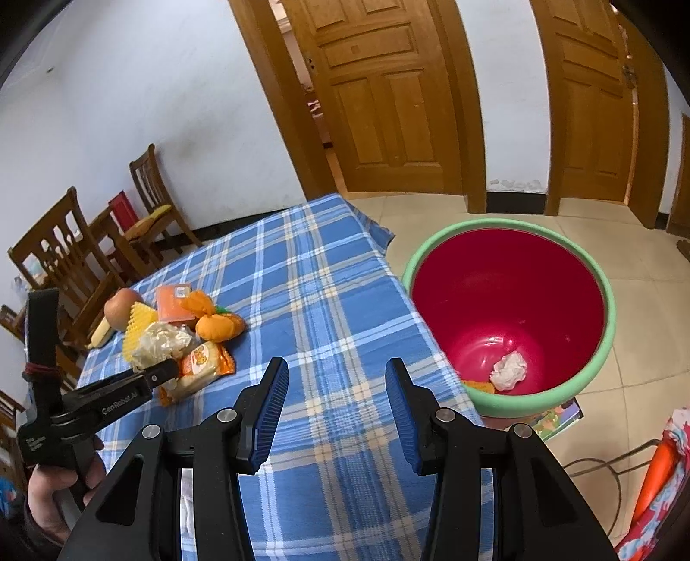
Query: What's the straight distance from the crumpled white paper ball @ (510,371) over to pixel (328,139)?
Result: 68.0 inches
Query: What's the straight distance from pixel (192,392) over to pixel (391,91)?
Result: 59.9 inches
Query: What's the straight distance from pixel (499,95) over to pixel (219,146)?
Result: 58.8 inches
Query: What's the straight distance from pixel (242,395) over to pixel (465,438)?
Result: 3.0 inches
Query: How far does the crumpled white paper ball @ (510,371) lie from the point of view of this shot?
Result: 13.9 inches
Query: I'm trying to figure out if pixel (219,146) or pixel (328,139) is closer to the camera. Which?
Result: Pixel (219,146)
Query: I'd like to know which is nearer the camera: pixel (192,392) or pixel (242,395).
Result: Pixel (242,395)
